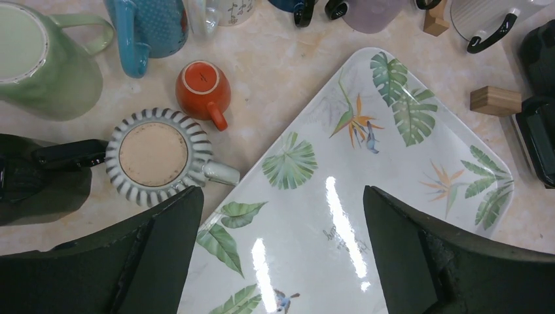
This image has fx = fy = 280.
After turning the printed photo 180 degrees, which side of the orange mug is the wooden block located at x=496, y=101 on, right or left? Left
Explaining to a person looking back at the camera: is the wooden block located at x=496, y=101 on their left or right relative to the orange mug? Left
